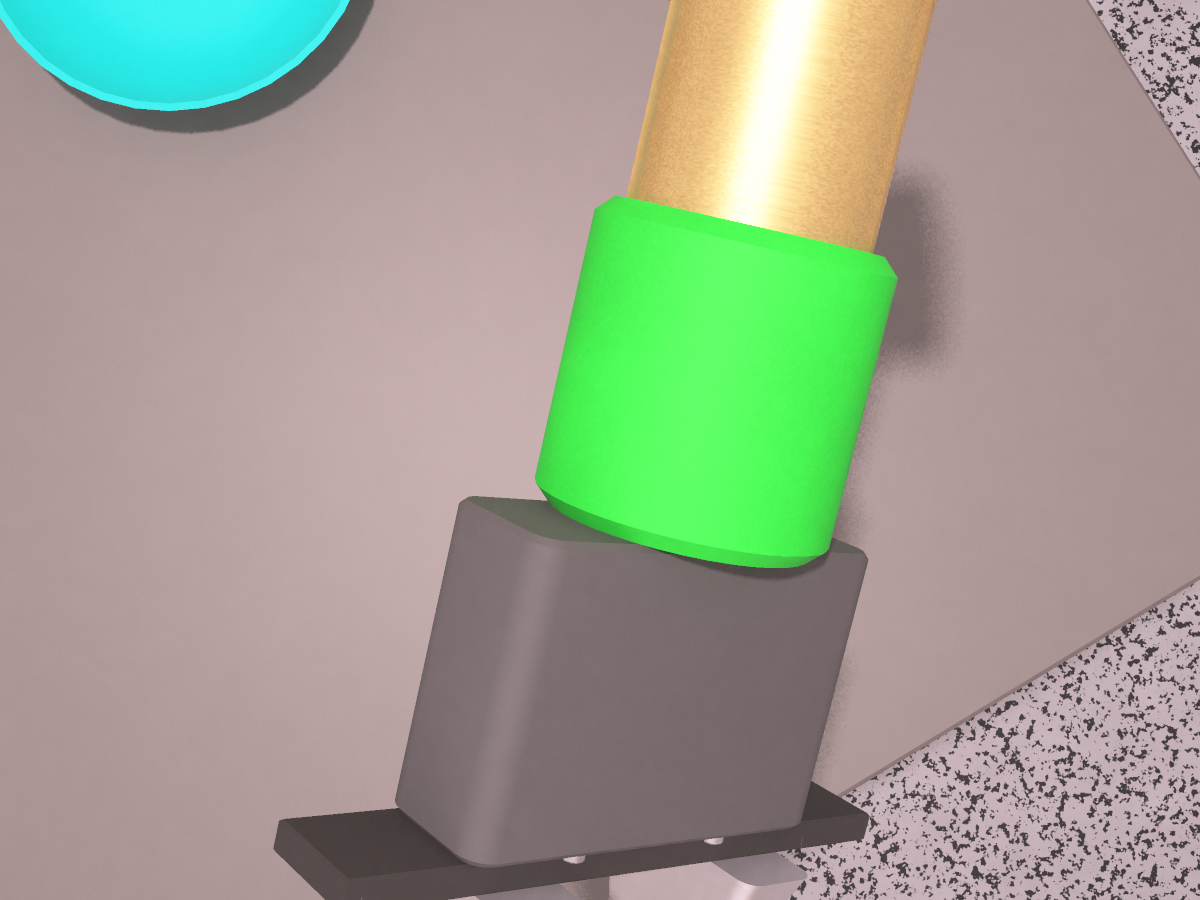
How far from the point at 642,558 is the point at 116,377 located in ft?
1.421

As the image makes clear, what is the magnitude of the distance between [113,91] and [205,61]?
4.3 centimetres

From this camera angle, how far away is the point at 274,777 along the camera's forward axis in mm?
621

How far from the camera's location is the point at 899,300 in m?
0.636

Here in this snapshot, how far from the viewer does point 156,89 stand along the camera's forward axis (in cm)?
62.1

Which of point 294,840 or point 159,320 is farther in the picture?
point 159,320

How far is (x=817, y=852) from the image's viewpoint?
57.65 inches

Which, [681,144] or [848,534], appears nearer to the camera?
[681,144]

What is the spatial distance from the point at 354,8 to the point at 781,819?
45.4 cm

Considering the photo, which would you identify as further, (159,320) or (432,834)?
(159,320)

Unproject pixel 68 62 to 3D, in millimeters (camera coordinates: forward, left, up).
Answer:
(616, 212, 154)

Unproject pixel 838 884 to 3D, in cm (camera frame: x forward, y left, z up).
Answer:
(146.2, -22.5, -41.0)

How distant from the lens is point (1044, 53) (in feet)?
2.113

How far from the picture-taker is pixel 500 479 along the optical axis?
24.81 inches

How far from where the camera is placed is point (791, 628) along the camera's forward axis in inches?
11.14

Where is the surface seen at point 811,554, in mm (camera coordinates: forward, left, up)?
(262, -36, -18)

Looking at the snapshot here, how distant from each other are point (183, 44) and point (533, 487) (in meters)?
0.234

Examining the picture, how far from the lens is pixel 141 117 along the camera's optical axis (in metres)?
0.642

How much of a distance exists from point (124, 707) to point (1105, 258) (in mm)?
440

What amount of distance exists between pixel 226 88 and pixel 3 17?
0.090 meters

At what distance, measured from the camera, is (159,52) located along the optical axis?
2.090 ft
